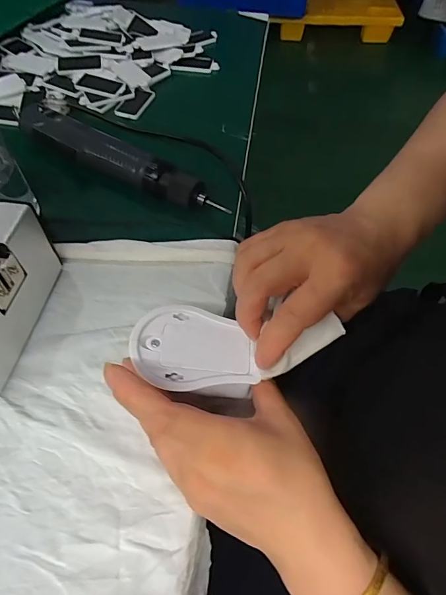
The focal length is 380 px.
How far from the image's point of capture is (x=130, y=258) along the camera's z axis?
0.352 meters

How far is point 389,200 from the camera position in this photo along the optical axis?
0.903 feet

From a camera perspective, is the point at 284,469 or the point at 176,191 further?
the point at 176,191

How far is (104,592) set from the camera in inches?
8.72

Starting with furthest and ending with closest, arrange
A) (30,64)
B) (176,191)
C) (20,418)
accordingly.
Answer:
(30,64)
(176,191)
(20,418)

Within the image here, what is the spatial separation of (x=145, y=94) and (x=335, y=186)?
4.682 feet

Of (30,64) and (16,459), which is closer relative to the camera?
(16,459)

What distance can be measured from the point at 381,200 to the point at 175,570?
0.928 ft

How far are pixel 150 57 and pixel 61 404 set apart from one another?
486 millimetres

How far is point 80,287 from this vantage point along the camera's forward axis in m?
0.339

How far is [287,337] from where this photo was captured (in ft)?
0.744

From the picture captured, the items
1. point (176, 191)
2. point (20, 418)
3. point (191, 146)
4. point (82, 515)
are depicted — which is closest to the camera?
point (82, 515)

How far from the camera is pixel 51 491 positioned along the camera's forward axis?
0.251 m

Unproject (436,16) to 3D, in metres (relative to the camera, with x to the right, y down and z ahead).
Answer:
(1.036, -1.363, 1.825)

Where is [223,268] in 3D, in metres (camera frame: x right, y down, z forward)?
(0.000, -0.027, 0.352)

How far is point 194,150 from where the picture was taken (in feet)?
1.475

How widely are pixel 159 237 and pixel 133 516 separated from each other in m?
0.249

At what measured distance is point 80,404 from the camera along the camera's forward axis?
0.282 meters

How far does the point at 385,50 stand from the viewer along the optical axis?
191.7 cm

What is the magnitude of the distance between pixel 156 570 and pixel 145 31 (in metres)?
0.658

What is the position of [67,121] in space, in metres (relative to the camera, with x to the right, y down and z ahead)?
(-0.168, -0.190, 0.406)

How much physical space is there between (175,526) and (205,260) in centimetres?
21.3

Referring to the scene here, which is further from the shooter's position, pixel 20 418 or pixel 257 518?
pixel 20 418
